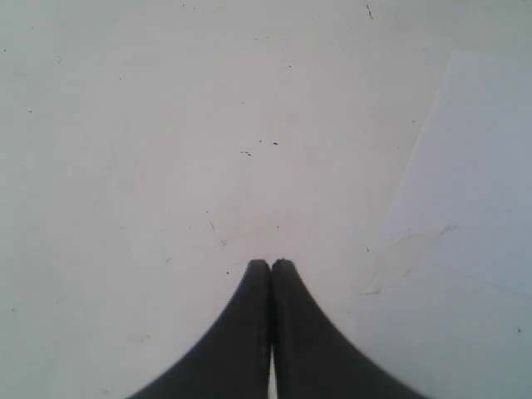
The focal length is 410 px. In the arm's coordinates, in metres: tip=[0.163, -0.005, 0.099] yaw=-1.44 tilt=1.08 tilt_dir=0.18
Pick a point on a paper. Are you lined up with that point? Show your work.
Paper: pixel (483, 166)
Spot straight below the gripper: (284, 394)
Offset right in the image ≈ 0.140 m
Offset up in the image ≈ 0.140 m
Image right, in the arm's axes = (cos(yaw), sin(yaw)) = (cos(-1.44), sin(-1.44)) = (0.130, -0.991)
Image up, in the arm's axes = (-sin(yaw), cos(yaw)) = (0.991, 0.130)
Move = offset right × image right + offset up × image up = 0.140 × (0.130, -0.991) + 0.140 × (0.991, 0.130) = (0.157, -0.121) m
New position = tip + move = (0.163, -0.005) + (0.157, -0.121) = (0.320, -0.126) m
Distance to move = √(0.157² + (-0.121)²) = 0.198 m
Lined up (within 0.02 m)? 0.198 ≥ 0.02, so no
